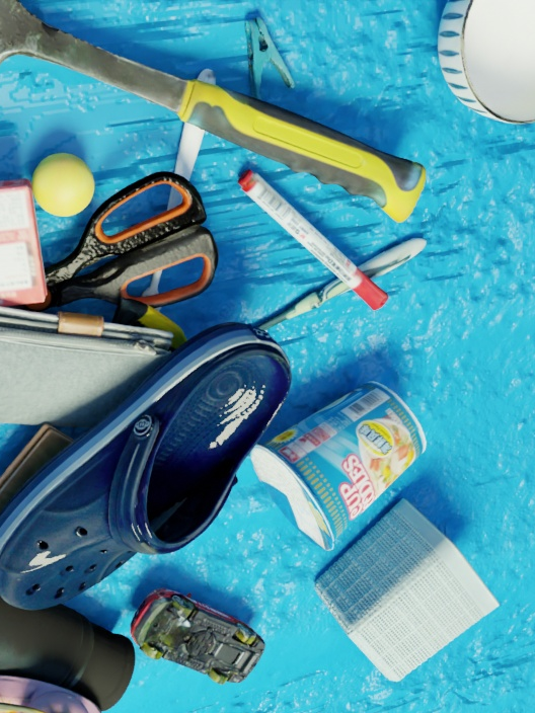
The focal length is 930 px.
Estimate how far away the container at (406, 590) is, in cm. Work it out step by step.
Opposite edges: (361, 535), (445, 646)
Real size across the line of sight ≈ 11.7 cm
Size in the image = √((445 - 361)² + (646 - 535)²) = 139 px
Distance from the camera = focal length · real size / size in the image = 930 · 11.7 / 139 = 78.3 cm
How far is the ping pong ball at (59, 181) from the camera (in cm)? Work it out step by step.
Opposite edges: (63, 152), (63, 217)
Real size across the line of sight ≈ 4.2 cm
Size in the image = 217 - 152 = 65 px
Distance from the camera = focal length · real size / size in the image = 930 · 4.2 / 65 = 60.1 cm
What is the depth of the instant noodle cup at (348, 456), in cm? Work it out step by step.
Opposite edges: (288, 503), (408, 407)
Real size across the line of sight ≈ 11.8 cm
Size in the image = √((408 - 288)² + (503 - 407)²) = 154 px
Distance from the camera = focal length · real size / size in the image = 930 · 11.8 / 154 = 71.3 cm
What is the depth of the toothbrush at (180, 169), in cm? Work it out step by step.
Opposite edges: (208, 69), (151, 294)
Real size across the line of sight ≈ 16.1 cm
Size in the image = √((208 - 151)² + (294 - 69)²) = 232 px
Distance from the camera = focal length · real size / size in the image = 930 · 16.1 / 232 = 64.5 cm
